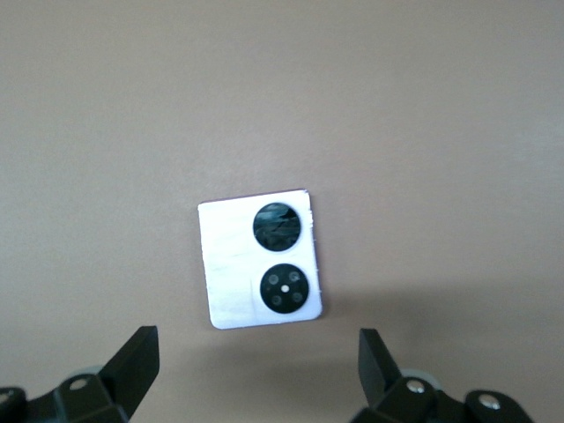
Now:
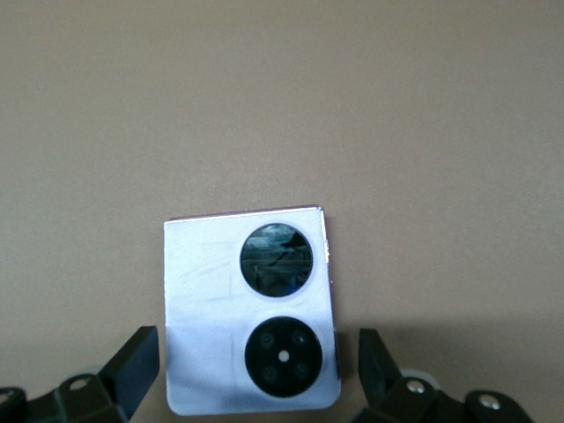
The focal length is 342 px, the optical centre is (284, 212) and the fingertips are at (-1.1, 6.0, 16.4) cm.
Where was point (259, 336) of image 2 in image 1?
[268, 276]
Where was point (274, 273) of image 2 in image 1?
[276, 236]
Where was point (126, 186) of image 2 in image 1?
[164, 178]
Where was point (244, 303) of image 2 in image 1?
[257, 256]
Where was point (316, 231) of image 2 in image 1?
[303, 206]
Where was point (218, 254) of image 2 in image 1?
[238, 225]
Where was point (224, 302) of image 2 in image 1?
[244, 256]
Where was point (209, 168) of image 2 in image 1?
[224, 163]
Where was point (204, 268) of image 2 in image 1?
[228, 235]
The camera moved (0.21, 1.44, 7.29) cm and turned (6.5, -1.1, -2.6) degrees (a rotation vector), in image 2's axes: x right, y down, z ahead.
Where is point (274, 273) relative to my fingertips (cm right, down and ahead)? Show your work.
In image 1: (276, 236)
Lens distortion: small
With the camera's turn undone = (276, 236) rotated by (-6.5, 1.1, 2.6) degrees = (281, 275)
Shift in x = 281 - 274 = 7 px, too small to triangulate
Depth ≈ 15.2 cm
Right of the camera = (x - centre x) · depth / focal length = (274 - 284) · 15.2 / 342 = -0.4 cm
Down from the camera = (y - centre y) · depth / focal length = (273 - 212) · 15.2 / 342 = 2.7 cm
From the fingertips = (right, down, depth) - fingertips = (-0.4, 2.7, 15.2) - (-1.1, 6.0, 16.4) = (0.7, -3.3, -1.2) cm
If I closed now, would that point be between the fingertips? no
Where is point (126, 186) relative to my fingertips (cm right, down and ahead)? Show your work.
In image 1: (164, 178)
Lens distortion: small
With the camera's turn undone = (164, 178) rotated by (-6.5, 1.1, 2.6) degrees = (173, 212)
Shift in x = 173 - 126 = 47 px
Pixels from centre = 173 - 284 = -111 px
Depth = (focal length · move right - pixels from centre · move ahead) / shift = (342 · 0.21 - (-111) · 7.29) / 47 = (71.82 - (-809.19)) / 47 = 881.01 / 47 = 18.7 cm
Right of the camera = (x - centre x) · depth / focal length = (126 - 284) · 18.7 / 342 = -8.6 cm
Down from the camera = (y - centre y) · depth / focal length = (186 - 212) · 18.7 / 342 = -1.4 cm
From the fingertips = (right, down, depth) - fingertips = (-8.6, -1.4, 18.7) - (-1.1, 6.0, 16.4) = (-7.5, -7.4, 2.3) cm
If I closed now, would that point be between the fingertips? no
